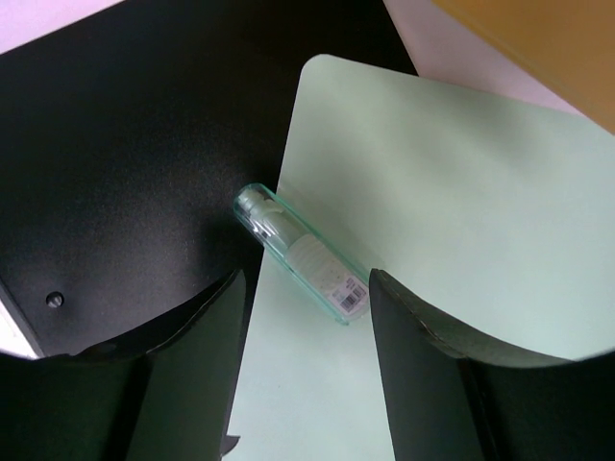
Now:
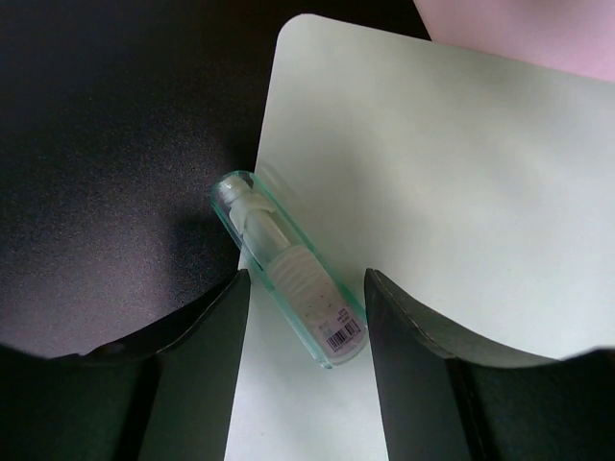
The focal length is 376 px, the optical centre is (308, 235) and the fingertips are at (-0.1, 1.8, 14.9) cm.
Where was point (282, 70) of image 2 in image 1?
[303, 102]
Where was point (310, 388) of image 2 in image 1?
[325, 343]
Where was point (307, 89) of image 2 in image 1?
[322, 116]
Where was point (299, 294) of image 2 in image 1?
[313, 271]
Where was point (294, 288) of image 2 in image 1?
[309, 267]
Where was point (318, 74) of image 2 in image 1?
[331, 103]
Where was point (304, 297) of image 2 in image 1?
[317, 273]
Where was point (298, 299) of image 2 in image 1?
[313, 275]
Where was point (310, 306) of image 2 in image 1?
[323, 280]
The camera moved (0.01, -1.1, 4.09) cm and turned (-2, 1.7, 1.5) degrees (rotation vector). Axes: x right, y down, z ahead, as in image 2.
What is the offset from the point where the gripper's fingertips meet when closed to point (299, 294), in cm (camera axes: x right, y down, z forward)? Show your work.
Same point in image 1: (313, 271)
Lens distortion: small
Without the rotation = (313, 271) rotated by (2, -1.7, -1.5) degrees = (303, 258)
Parallax in y = 258 - 294 = -36 px
Pixels from centre = 258 - 235 = 23 px
Depth = (focal length × move down - pixels from centre × move ahead) / parallax = (376 × (-1.1) - 23 × 4.09) / (-36) = (-413.6 - 94.07) / (-36) = -507.67 / (-36) = 14.1 cm
Right of the camera = (x - centre x) × depth / focal length = (299 - 308) × 14.1 / 376 = -0.3 cm
Down from the camera = (y - centre y) × depth / focal length = (294 - 235) × 14.1 / 376 = 2.2 cm
From the fingertips = (right, down, depth) - fingertips = (-0.3, 2.2, 14.1) - (-0.1, 1.8, 14.9) = (-0.2, 0.4, -0.8) cm
Is that point where the fingertips would close? yes
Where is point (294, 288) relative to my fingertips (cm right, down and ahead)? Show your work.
Same point in image 1: (309, 267)
Lens distortion: small
Without the rotation = (309, 267) rotated by (2, -1.7, -1.5) degrees = (299, 254)
Parallax in y = 254 - 288 = -34 px
Pixels from centre = 254 - 235 = 19 px
Depth = (focal length × move down - pixels from centre × move ahead) / parallax = (376 × (-1.1) - 19 × 4.09) / (-34) = (-413.6 - 77.71) / (-34) = -491.31 / (-34) = 14.5 cm
Right of the camera = (x - centre x) × depth / focal length = (294 - 308) × 14.5 / 376 = -0.5 cm
Down from the camera = (y - centre y) × depth / focal length = (288 - 235) × 14.5 / 376 = 2.0 cm
From the fingertips = (right, down, depth) - fingertips = (-0.5, 2.0, 14.5) - (-0.1, 1.8, 14.9) = (-0.4, 0.2, -0.4) cm
Is that point where the fingertips would close? yes
